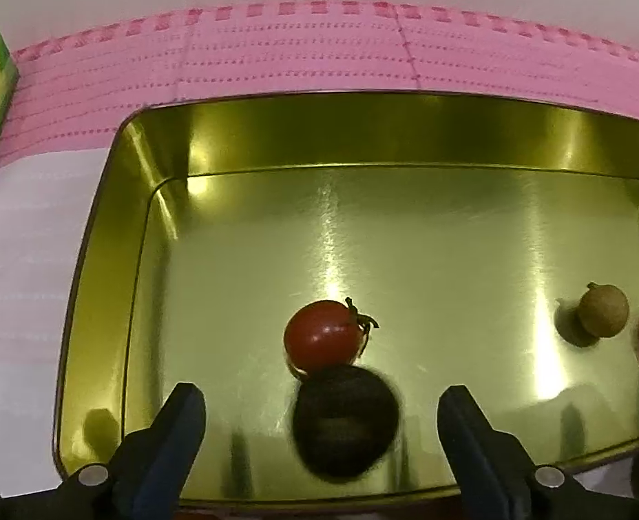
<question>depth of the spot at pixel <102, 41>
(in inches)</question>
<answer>That's 11.4 in.</answer>
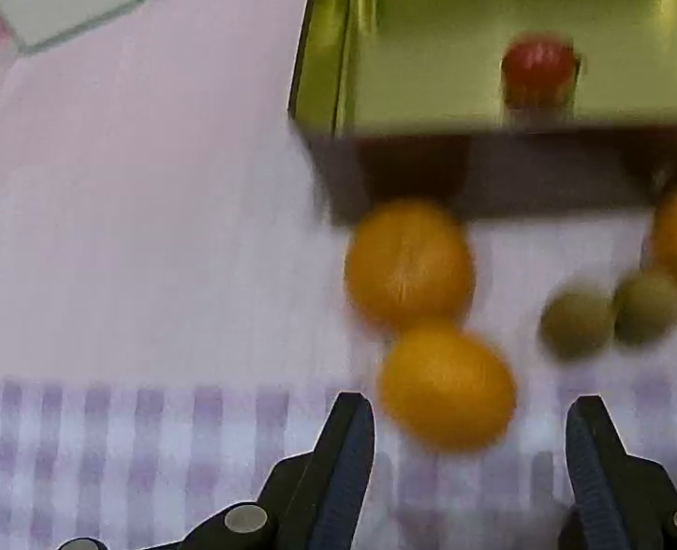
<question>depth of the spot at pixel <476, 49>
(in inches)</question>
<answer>That's 9.3 in.</answer>
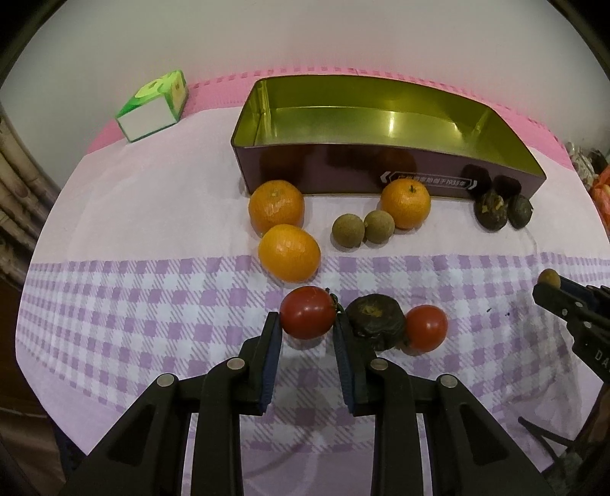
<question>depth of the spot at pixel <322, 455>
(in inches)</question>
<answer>That's 4.4 in.</answer>
